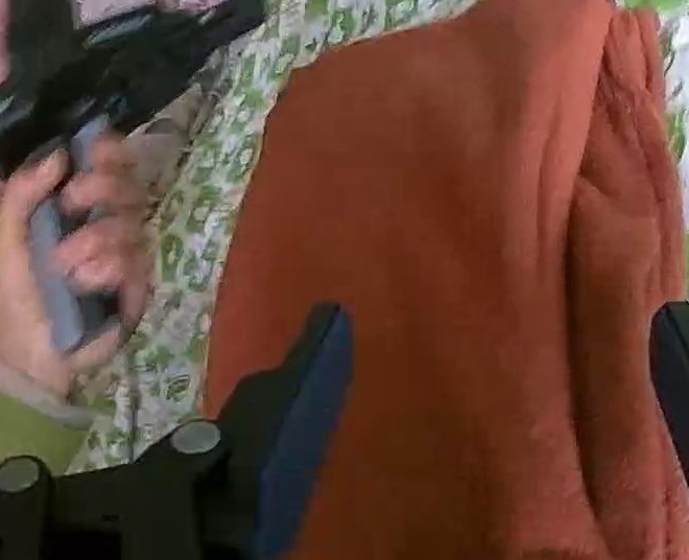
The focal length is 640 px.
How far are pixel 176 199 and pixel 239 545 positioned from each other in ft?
1.854

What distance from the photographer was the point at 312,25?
50.2 centimetres

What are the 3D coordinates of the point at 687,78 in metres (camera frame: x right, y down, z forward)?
(0.127, -0.073, 0.207)

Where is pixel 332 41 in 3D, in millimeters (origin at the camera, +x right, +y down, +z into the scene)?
(-13, -180, 471)

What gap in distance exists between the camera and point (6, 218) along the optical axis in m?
0.300

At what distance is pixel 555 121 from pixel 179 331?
37.8cm

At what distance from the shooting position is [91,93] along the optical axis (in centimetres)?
31.5

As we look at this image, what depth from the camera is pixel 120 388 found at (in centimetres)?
56.0

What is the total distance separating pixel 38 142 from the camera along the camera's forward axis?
30.1cm

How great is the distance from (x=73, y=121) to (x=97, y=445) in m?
0.353

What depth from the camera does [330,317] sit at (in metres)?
0.122

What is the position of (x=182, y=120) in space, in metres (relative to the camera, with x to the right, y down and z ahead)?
(-0.173, -0.156, 0.642)

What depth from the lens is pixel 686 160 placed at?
20.0 centimetres

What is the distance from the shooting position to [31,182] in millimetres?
296

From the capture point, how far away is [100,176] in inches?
12.10
